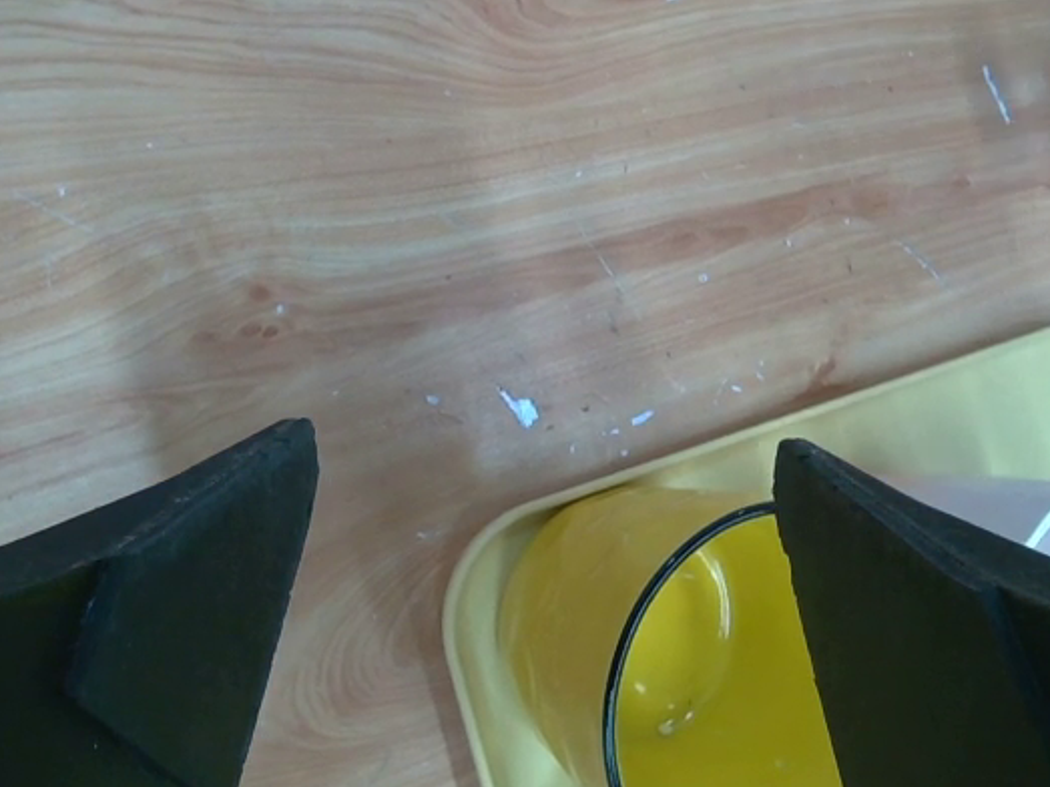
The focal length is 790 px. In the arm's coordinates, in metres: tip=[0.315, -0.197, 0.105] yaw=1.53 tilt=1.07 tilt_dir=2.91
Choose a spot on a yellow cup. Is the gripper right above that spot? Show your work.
Yellow cup: at (731, 737)
Spot straight below the gripper: (442, 460)
Gap right in the picture ≈ 0.082 m
Gap up in the picture ≈ -0.077 m
Picture right, in the arm's axes = (cos(yaw), sin(yaw)) = (cos(1.53), sin(1.53)) = (0.041, 0.999)
Picture up, in the arm's axes = (-sin(yaw), cos(yaw)) = (-0.999, 0.041)
Move = gap right * picture right + gap up * picture up = 0.082 * (0.041, 0.999) + (-0.077) * (-0.999, 0.041) = (0.080, 0.079) m
Target = tip + move = (0.315, -0.197) + (0.080, 0.079) = (0.395, -0.118) m
Distance to move = sqrt(0.080^2 + 0.079^2) = 0.112 m
Lined up (within 0.02 m)? 0.112 >= 0.02, so no
